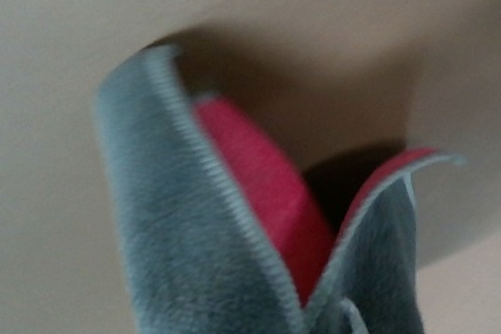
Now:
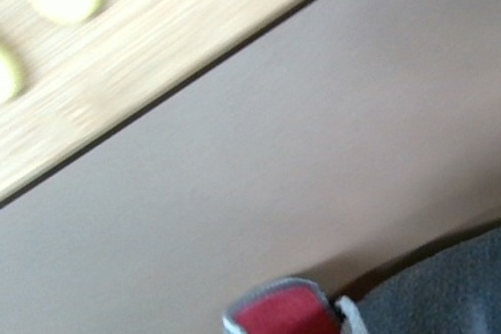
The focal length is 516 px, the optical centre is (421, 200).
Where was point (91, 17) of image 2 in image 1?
out of view
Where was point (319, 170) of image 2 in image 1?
out of view
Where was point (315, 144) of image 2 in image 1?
out of view
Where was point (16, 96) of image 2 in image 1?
out of view
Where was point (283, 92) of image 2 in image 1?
out of view
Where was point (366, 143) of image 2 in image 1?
out of view
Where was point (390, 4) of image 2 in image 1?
out of view
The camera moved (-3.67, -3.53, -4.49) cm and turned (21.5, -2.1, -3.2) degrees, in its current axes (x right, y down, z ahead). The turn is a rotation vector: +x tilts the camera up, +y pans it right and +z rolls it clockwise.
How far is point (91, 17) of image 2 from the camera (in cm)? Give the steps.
Match in image 1: out of view, so can't triangulate
Depth ≈ 18.7 cm
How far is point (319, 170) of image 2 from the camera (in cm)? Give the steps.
Match in image 1: out of view, so can't triangulate
Depth ≈ 22.2 cm
